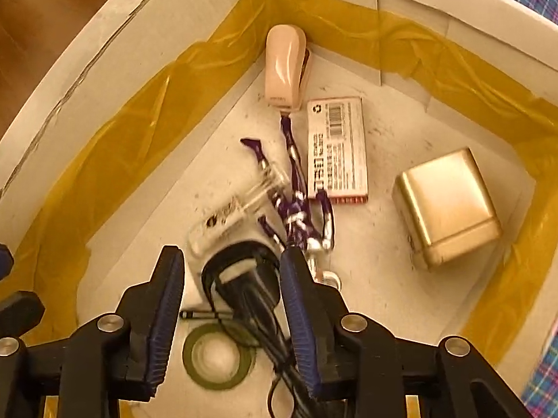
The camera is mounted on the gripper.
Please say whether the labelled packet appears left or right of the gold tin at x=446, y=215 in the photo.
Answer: left
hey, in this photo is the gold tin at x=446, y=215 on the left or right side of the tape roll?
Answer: right
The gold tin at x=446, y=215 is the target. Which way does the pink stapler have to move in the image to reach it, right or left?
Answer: right
